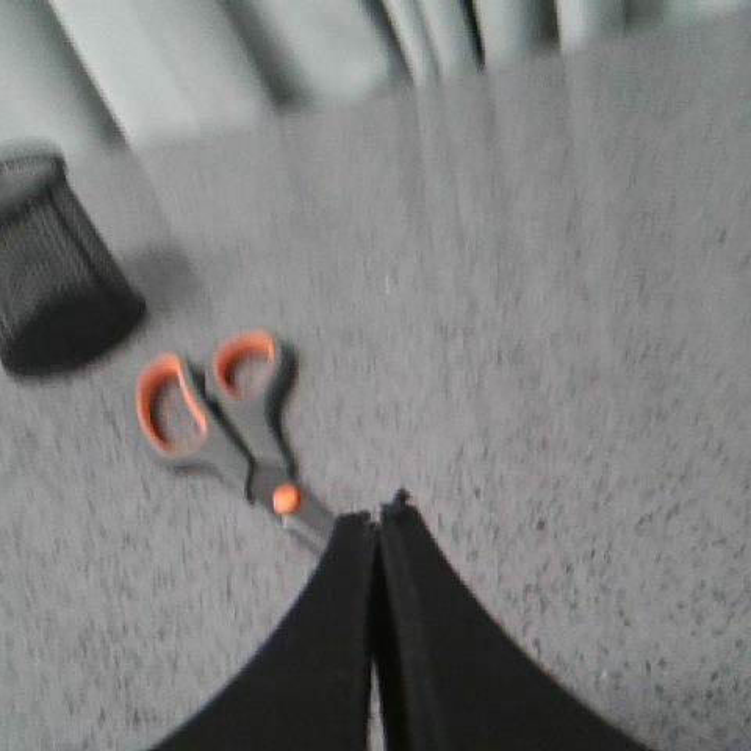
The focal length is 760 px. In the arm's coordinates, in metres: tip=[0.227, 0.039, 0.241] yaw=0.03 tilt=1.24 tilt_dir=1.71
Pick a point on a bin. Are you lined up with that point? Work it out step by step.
Bin: pixel (17, 263)
Where the gripper would land if lowered vertically: below the picture
Error right in the picture ≈ -0.199 m
Error up in the picture ≈ 0.252 m
Picture right, in the arm's axes = (cos(yaw), sin(yaw)) = (cos(0.03), sin(0.03)) = (1.000, 0.030)
Picture up, in the arm's axes = (-sin(yaw), cos(yaw)) = (-0.030, 1.000)
Move = error right · picture right + error up · picture up = -0.199 · (1.000, 0.030) + 0.252 · (-0.030, 1.000) = (-0.207, 0.246) m
New position = tip + move = (0.227, 0.039) + (-0.207, 0.246) = (0.020, 0.285) m
Length of the move = √((-0.207)² + 0.246²) = 0.322 m
Lined up (within 0.02 m)? 0.322 ≥ 0.02, so no
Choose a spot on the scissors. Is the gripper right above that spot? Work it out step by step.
Scissors: pixel (226, 420)
Where the gripper would land if lowered vertically: below the picture
Error right in the picture ≈ -0.104 m
Error up in the picture ≈ 0.170 m
Picture right, in the arm's axes = (cos(yaw), sin(yaw)) = (cos(0.03), sin(0.03)) = (1.000, 0.030)
Picture up, in the arm's axes = (-sin(yaw), cos(yaw)) = (-0.030, 1.000)
Move = error right · picture right + error up · picture up = -0.104 · (1.000, 0.030) + 0.170 · (-0.030, 1.000) = (-0.109, 0.167) m
New position = tip + move = (0.227, 0.039) + (-0.109, 0.167) = (0.118, 0.206) m
Length of the move = √((-0.109)² + 0.167²) = 0.199 m
Lined up (within 0.02 m)? 0.199 ≥ 0.02, so no
